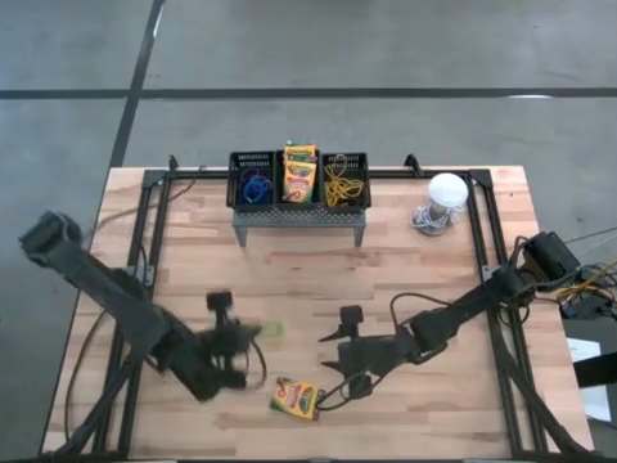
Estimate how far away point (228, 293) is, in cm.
76.5
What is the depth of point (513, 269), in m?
0.66
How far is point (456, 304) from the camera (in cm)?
72.3
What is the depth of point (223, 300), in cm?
76.0
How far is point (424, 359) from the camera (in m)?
0.75
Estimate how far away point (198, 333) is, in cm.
72.6
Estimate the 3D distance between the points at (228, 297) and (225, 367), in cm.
13.1
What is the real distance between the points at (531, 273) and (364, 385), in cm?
38.7
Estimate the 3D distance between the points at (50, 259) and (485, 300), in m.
0.70
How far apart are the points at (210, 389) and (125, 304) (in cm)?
19.0
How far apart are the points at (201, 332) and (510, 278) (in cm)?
53.3
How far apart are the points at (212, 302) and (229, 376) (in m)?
0.14
